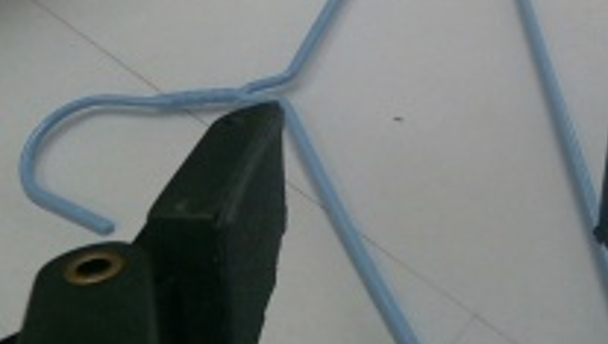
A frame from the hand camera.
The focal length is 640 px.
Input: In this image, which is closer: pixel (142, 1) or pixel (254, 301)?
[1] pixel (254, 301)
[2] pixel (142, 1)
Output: 1
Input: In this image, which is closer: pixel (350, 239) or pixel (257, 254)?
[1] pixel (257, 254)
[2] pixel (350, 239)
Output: 1
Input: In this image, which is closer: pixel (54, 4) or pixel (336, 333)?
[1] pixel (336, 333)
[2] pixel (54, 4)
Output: 1
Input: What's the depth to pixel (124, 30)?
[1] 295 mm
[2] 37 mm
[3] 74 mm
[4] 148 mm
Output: 1
